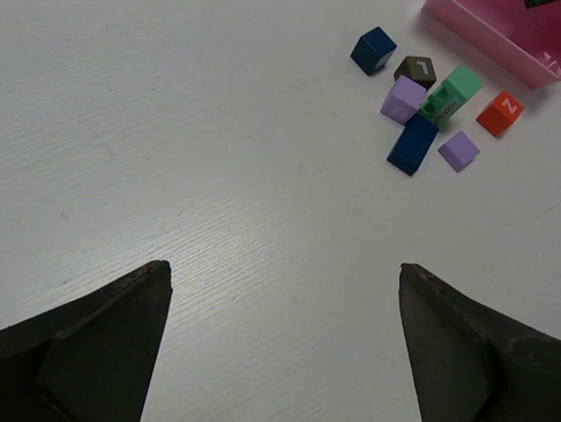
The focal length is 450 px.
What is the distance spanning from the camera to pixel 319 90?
0.451m

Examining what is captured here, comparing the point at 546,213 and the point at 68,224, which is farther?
the point at 546,213

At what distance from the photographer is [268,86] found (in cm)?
43.9

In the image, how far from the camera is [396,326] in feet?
1.248

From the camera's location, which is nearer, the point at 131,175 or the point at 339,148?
the point at 131,175

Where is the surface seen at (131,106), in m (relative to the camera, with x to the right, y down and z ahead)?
(-0.129, -0.089, 0.397)

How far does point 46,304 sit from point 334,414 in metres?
0.227

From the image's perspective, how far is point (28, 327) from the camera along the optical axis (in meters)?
0.090

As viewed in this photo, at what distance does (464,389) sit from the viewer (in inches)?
3.45

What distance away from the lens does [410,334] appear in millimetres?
130

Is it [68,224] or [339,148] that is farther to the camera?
[339,148]

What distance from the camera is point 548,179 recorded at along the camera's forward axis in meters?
0.482

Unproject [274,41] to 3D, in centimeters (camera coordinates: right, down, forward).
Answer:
(-0.6, -17.1, 46.1)

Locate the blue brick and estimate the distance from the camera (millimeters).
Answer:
(412, 145), 436 millimeters

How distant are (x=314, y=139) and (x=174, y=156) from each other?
13.0cm

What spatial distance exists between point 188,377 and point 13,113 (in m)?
0.251

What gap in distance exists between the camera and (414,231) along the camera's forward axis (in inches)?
16.46

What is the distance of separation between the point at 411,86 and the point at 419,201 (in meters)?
0.114
